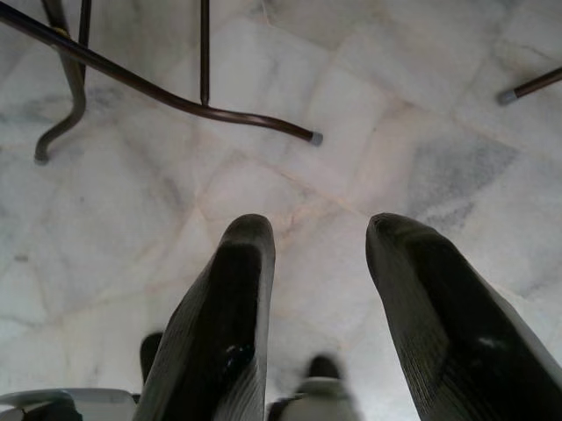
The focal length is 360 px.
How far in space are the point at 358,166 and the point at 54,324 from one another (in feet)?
2.280

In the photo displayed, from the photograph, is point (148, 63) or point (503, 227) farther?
point (148, 63)

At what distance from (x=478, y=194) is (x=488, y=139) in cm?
11.3

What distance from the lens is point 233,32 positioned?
0.843m

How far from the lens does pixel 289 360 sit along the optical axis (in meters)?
0.635

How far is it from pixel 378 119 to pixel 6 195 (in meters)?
0.868

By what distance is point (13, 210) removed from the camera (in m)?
0.816

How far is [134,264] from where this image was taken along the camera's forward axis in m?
0.724

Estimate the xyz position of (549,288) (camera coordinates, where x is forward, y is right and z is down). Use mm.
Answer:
(606, 463, 138)

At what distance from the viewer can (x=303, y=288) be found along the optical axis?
0.661 metres

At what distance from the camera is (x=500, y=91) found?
2.303 feet

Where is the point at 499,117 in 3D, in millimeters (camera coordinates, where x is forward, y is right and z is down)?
(688, 429, -180)

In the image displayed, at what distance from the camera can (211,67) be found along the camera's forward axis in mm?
823

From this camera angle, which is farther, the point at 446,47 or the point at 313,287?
the point at 446,47

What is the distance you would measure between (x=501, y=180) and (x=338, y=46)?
17.26 inches

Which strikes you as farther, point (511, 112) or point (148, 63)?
point (148, 63)

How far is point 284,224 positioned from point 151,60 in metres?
0.536

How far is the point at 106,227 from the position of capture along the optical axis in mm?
758

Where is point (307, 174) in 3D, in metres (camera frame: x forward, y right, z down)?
(0.713, 0.055, -0.070)

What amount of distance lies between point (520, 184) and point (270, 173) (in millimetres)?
471

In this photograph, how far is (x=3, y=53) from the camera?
938 mm
